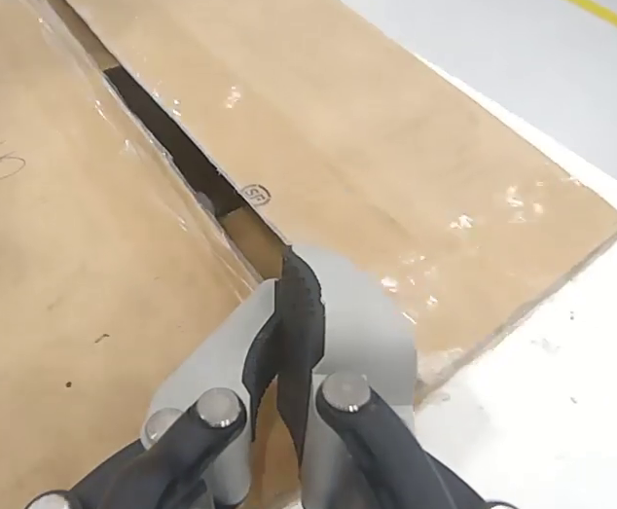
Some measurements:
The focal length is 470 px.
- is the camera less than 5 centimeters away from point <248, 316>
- no
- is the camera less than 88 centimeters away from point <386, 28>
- no
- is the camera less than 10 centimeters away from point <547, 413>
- no
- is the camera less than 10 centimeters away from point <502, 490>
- no
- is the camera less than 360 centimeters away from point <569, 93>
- yes
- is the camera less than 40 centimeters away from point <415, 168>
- yes
